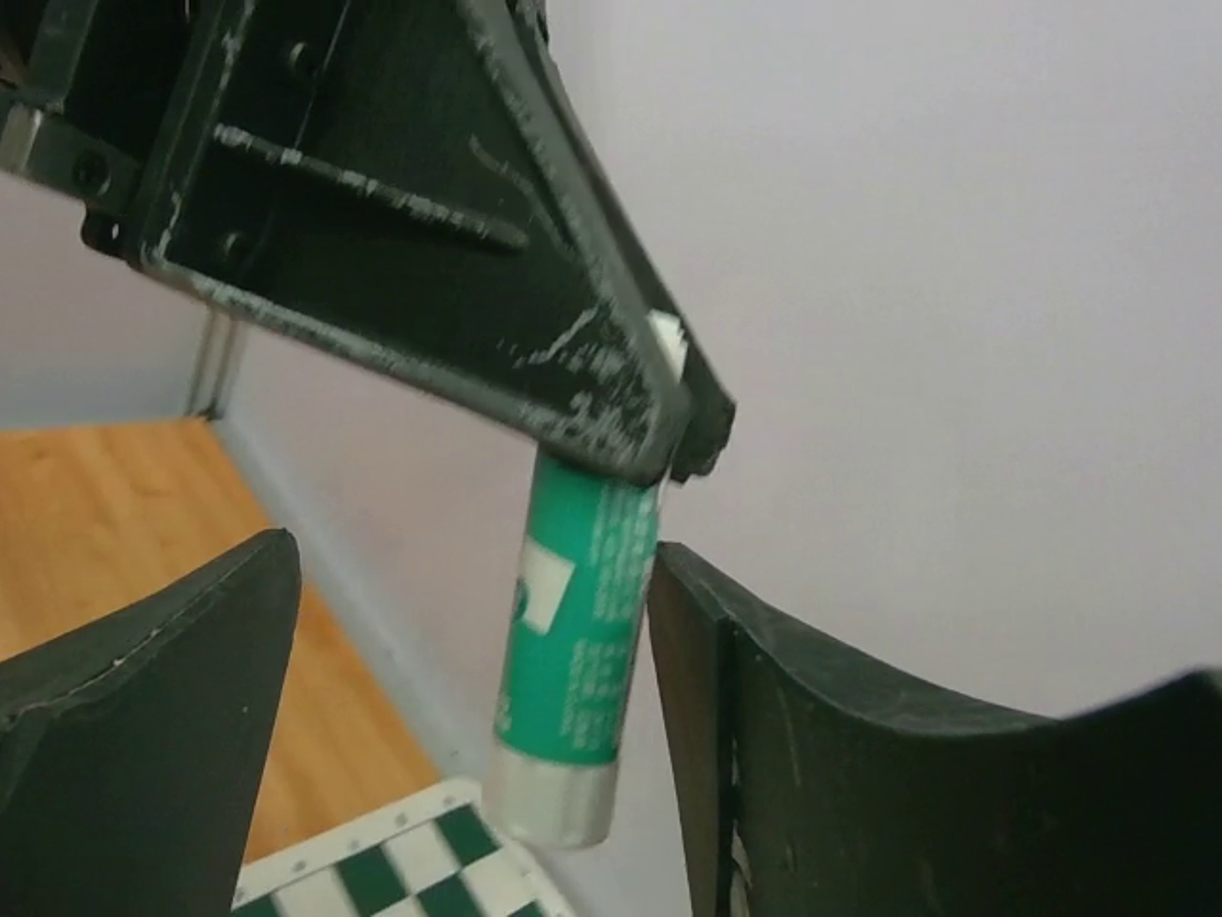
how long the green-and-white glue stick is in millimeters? Approximately 51 mm.
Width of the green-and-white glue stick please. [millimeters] Approximately 17 mm.
